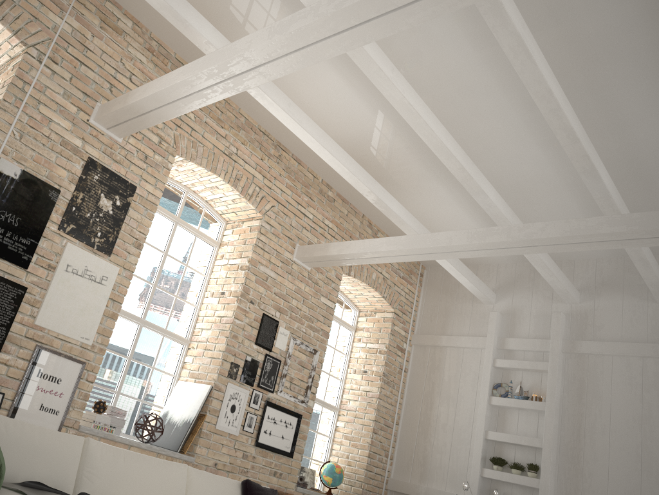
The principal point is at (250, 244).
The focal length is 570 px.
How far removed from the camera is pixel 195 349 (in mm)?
6814

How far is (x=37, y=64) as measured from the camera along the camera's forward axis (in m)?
5.15

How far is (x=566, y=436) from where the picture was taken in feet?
23.9

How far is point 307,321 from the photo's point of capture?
7509 millimetres

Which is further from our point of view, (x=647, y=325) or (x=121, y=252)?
(x=647, y=325)

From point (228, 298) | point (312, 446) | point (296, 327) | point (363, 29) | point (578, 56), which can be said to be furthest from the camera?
point (312, 446)

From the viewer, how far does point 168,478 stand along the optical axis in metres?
4.21

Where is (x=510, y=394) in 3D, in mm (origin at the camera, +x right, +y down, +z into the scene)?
(3575, 2065, 7900)

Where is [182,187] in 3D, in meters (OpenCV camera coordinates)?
(-0.84, -0.70, 7.05)

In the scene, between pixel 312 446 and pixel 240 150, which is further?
pixel 312 446

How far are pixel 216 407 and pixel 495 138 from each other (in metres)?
4.21

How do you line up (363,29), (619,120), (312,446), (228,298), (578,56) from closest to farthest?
(363,29)
(578,56)
(619,120)
(228,298)
(312,446)

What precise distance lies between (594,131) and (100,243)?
4.97 meters

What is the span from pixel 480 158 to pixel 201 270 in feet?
11.7

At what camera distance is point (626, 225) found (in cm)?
484

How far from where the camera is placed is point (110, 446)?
399 centimetres

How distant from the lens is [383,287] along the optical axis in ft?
29.0

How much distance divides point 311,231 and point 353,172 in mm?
1560

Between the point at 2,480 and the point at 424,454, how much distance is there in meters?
7.04

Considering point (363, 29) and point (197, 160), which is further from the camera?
point (197, 160)

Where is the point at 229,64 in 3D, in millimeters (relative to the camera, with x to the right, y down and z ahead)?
(-153, -1313, 4183)

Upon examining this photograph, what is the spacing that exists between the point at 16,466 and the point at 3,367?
1502mm

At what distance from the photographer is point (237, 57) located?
4.09 meters
